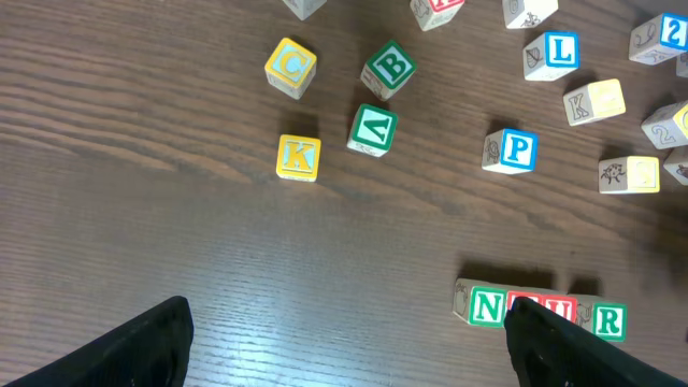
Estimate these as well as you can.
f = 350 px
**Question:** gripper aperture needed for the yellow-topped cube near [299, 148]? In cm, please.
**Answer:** Close to 2.9 cm.

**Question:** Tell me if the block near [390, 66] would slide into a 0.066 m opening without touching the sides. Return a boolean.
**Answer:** true

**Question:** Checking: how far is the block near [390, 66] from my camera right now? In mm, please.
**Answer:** Maybe 269 mm.

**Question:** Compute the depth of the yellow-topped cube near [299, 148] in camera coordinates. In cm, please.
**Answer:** I'd estimate 25.8 cm.

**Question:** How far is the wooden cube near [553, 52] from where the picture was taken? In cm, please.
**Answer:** The wooden cube near [553, 52] sits about 28.6 cm away.

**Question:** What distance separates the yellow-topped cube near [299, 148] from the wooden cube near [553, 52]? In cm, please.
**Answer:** Estimated: 22.4 cm.

